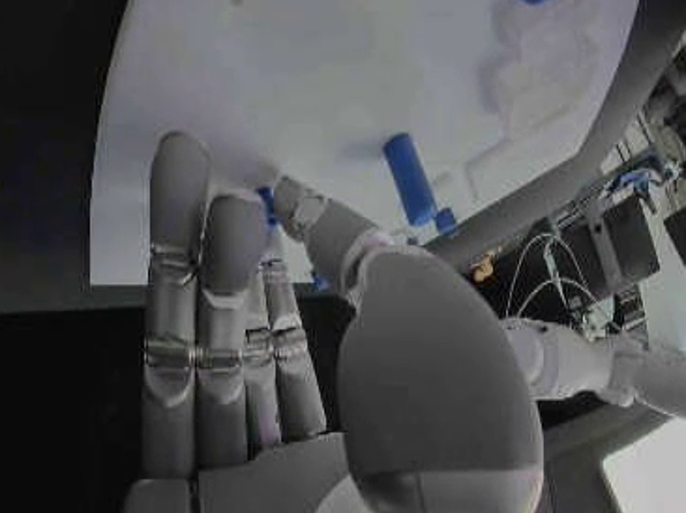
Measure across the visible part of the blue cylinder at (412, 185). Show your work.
True size ≈ 3.9 cm
Opposite edges: (395, 137), (425, 222)
Apparent size = √((425 - 395)² + (222 - 137)²) = 90 px
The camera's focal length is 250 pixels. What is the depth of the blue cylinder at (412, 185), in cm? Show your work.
Depth = focal length × true size / apparent size = 250 × 3.9 / 90 = 10.8 cm
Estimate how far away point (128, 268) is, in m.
0.148
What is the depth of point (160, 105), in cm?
6.9
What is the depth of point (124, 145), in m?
0.074
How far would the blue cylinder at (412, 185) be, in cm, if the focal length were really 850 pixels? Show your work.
Depth = focal length × true size / apparent size = 850 × 3.9 / 90 = 36.8 cm
